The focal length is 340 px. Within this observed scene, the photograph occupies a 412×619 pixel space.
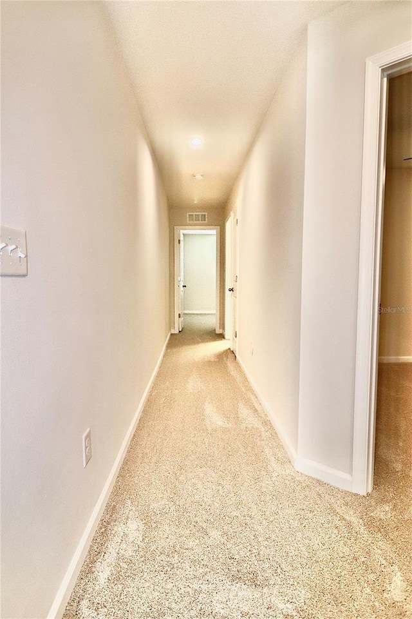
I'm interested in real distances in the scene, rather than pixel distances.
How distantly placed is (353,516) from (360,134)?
1.74 m

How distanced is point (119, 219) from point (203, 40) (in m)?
1.08

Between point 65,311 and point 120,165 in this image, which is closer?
point 65,311

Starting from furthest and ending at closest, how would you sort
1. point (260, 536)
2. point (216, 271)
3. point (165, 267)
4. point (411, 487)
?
point (216, 271), point (165, 267), point (411, 487), point (260, 536)

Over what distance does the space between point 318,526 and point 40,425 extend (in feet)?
4.04

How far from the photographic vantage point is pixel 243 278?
3906 millimetres

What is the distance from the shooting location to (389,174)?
11.2 feet

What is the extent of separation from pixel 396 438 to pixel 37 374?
2.25 metres

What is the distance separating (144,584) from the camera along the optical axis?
3.89 feet

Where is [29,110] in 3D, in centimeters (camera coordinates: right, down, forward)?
(-48, -54, 92)

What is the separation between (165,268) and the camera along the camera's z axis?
511 centimetres

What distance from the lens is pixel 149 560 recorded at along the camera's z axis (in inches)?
50.4

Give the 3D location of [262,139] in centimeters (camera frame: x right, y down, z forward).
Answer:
(48, -143, 287)

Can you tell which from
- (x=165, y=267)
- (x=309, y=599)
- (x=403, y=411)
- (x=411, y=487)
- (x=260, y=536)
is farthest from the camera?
(x=165, y=267)

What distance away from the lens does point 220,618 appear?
3.51ft

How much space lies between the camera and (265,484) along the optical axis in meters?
1.76

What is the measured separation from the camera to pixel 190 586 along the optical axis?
1178 mm

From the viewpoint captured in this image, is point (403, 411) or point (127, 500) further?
point (403, 411)

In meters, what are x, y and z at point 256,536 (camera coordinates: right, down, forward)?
(0.21, 0.94, 1.41)

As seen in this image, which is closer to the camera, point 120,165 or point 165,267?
point 120,165

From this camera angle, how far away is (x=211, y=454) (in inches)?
81.5

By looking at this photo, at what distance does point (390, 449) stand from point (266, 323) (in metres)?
1.19

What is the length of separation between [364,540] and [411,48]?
2.04 metres
